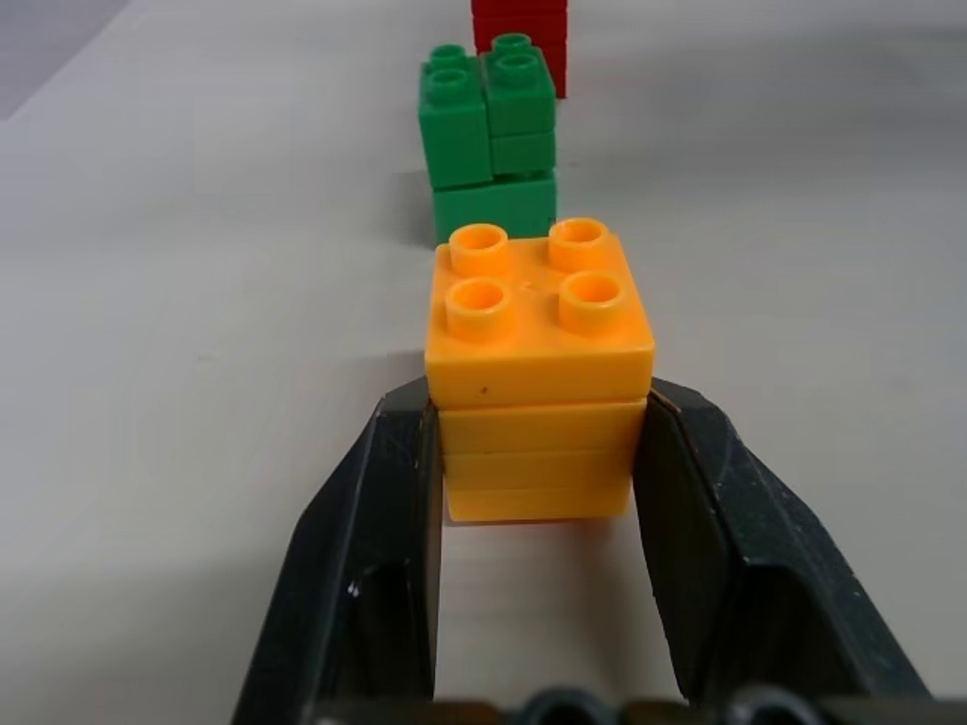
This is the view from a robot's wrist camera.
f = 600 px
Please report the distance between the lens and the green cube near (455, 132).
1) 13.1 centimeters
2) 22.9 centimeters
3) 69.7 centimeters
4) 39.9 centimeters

1

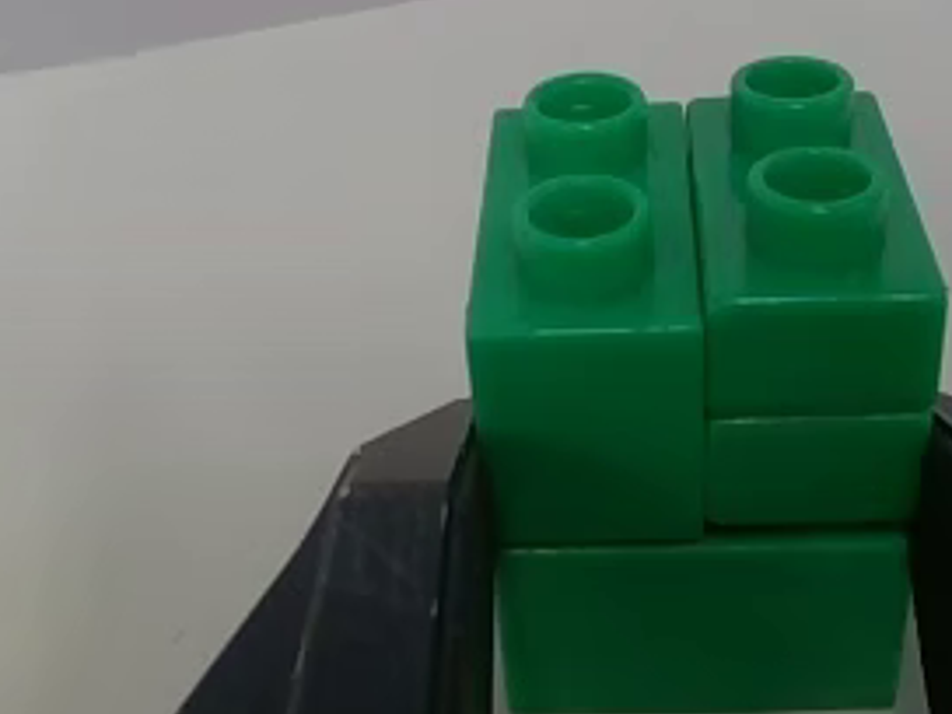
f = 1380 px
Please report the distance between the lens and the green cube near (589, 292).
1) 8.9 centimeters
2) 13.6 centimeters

1

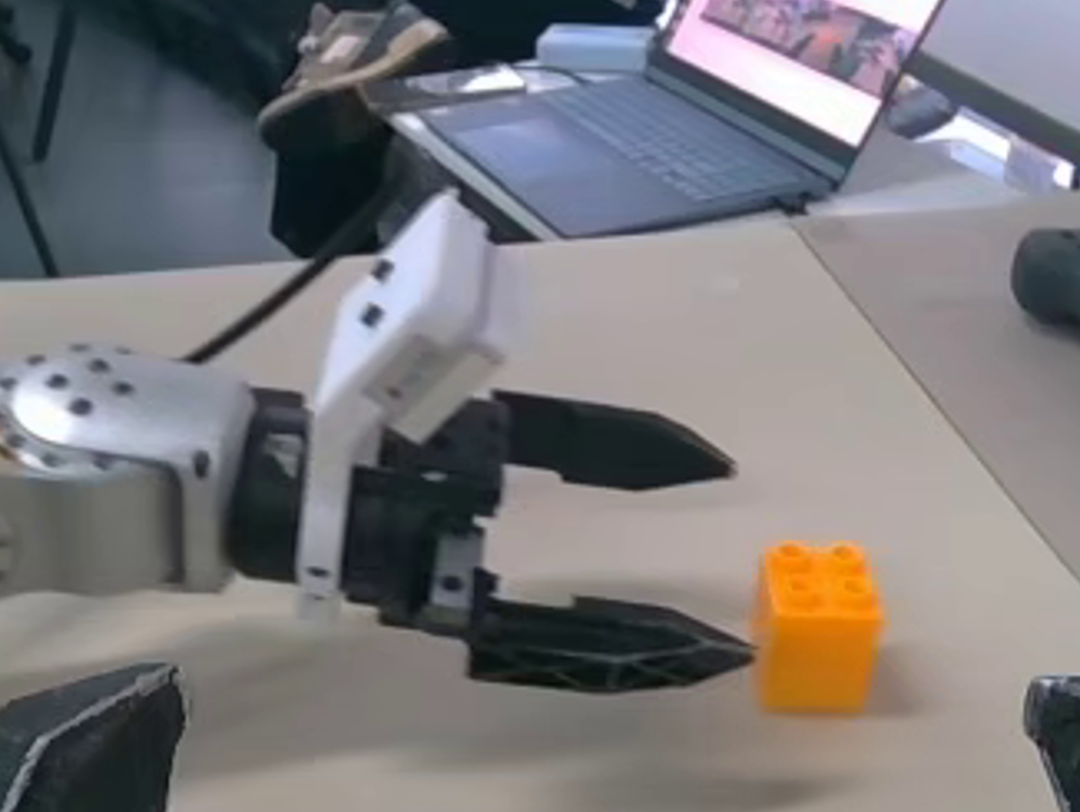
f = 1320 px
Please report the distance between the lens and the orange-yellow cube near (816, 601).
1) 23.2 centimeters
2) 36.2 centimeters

2

